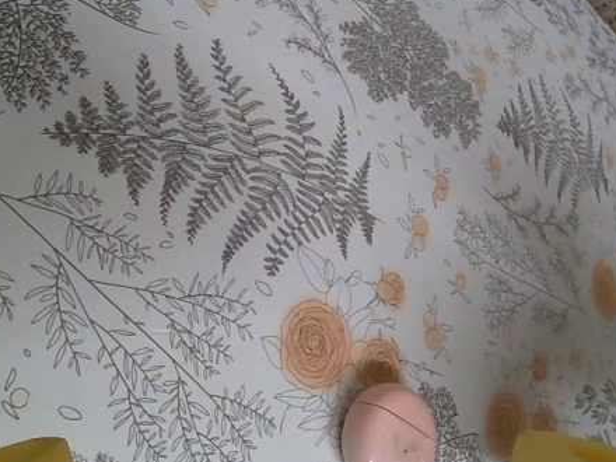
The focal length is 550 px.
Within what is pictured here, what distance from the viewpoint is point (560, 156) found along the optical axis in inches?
16.65

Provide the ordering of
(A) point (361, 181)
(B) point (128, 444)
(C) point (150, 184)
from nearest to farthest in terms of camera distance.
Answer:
1. (B) point (128, 444)
2. (C) point (150, 184)
3. (A) point (361, 181)

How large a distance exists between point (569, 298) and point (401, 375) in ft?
0.600

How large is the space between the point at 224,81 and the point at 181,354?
119 mm

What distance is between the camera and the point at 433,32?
35.0 cm

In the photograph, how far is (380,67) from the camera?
309 mm

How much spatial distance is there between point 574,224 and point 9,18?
0.386 meters

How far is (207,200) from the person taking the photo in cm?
22.2

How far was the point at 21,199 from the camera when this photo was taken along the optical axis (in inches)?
6.98

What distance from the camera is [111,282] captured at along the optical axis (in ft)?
0.624

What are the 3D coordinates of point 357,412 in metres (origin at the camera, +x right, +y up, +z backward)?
(0.021, -0.078, -0.232)

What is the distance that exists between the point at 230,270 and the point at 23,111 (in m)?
0.095

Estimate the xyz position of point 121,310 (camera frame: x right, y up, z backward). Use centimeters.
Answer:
(-6.7, -2.8, -19.0)

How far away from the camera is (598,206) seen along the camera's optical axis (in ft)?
1.468

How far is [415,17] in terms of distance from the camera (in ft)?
1.116

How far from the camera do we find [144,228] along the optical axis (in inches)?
7.98

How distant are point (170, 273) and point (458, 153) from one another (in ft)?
0.680

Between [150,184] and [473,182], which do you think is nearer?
[150,184]

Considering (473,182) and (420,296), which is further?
(473,182)

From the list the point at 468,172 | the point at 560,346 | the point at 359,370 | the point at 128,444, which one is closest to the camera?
the point at 128,444

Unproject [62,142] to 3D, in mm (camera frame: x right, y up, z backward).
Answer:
(-87, 31, -190)

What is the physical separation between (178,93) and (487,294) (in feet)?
0.702

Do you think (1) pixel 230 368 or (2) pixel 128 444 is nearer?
(2) pixel 128 444
